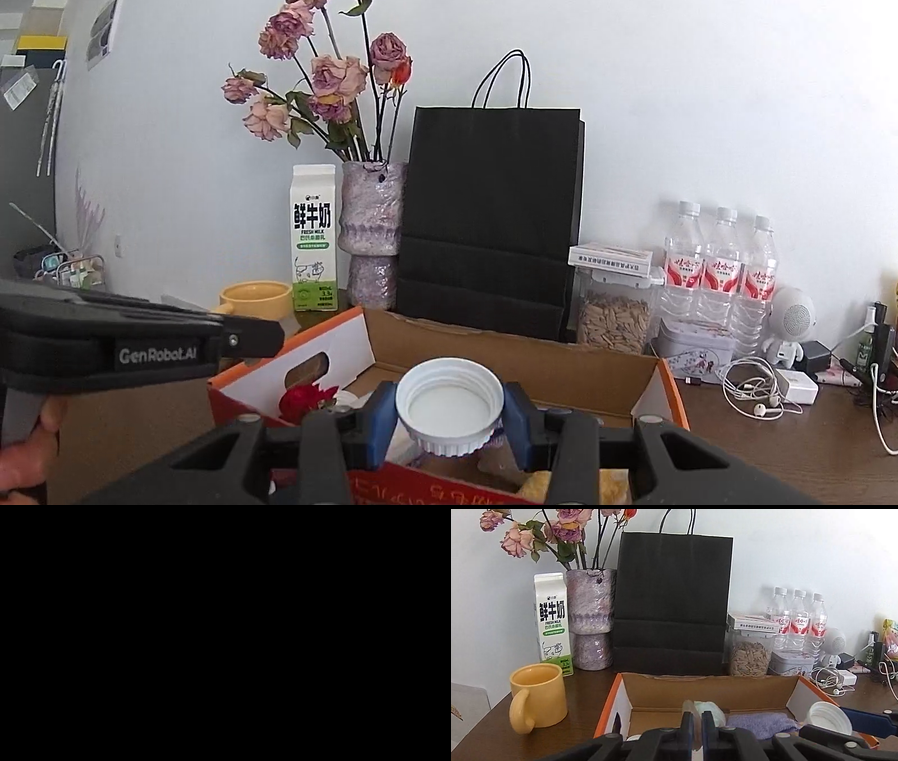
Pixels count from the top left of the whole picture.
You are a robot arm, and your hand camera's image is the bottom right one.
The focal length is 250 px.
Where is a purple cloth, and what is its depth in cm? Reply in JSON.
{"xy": [761, 724], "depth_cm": 31.7}
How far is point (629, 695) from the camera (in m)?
0.401
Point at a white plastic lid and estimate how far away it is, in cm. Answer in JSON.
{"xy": [826, 719], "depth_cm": 17.0}
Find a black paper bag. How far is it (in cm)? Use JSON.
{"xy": [673, 599], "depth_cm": 53.2}
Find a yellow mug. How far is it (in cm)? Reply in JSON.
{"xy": [539, 700], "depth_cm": 31.1}
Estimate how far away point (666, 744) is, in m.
0.093
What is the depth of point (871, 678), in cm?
64.7
